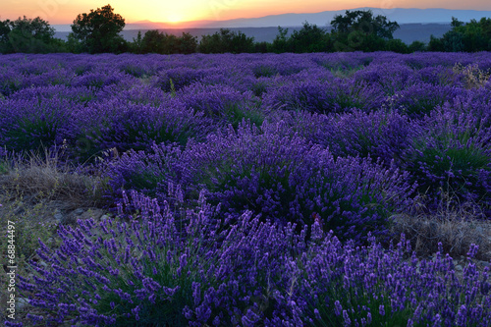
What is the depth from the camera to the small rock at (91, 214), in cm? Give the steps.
Edges: (78, 217), (105, 213)
Real span parallel to the image plane ≈ 21.7 cm
Apparent span = √((105 - 78)² + (217 - 213)²) = 27 px
Focal length ≈ 380 px
Distance from the camera = focal length · real span / apparent span = 380 · 21.7 / 27 = 305.4 cm
